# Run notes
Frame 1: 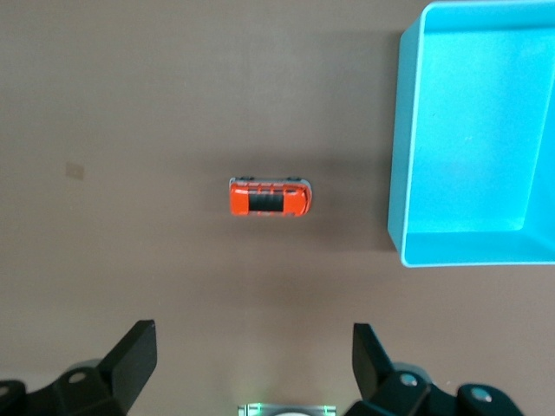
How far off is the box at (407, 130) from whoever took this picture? 428mm.
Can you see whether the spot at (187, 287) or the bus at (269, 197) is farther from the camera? The spot at (187, 287).
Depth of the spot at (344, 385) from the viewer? 638mm.
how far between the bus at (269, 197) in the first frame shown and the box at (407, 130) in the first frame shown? 204mm.
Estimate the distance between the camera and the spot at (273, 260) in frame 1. 564mm.
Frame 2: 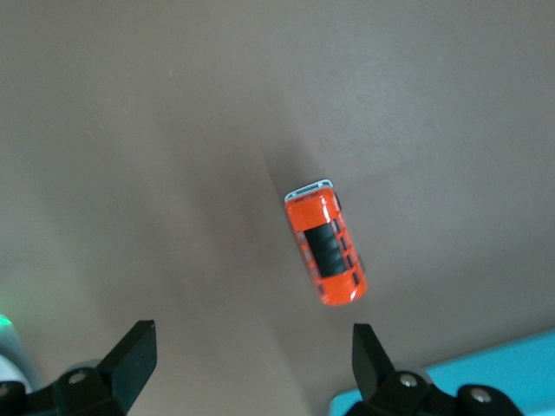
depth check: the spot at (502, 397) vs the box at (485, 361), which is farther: The box at (485, 361).
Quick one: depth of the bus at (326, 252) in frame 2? 311mm.
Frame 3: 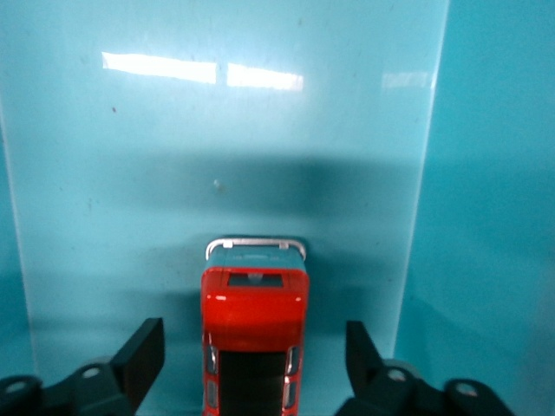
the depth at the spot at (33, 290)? 182mm.
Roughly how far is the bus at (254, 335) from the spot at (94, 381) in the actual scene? 57mm.
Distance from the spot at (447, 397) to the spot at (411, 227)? 104mm.
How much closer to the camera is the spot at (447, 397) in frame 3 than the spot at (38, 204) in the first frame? 445mm.
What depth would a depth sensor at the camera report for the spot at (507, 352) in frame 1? 611mm.
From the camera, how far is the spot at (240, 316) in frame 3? 134mm.
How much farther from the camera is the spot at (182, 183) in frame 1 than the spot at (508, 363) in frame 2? 185mm.
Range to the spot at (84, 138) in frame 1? 509mm.
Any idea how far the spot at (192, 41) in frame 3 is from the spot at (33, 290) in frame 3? 158mm.
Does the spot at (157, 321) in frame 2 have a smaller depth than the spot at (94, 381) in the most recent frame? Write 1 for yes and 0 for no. 0
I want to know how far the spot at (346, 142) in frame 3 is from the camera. 173mm.
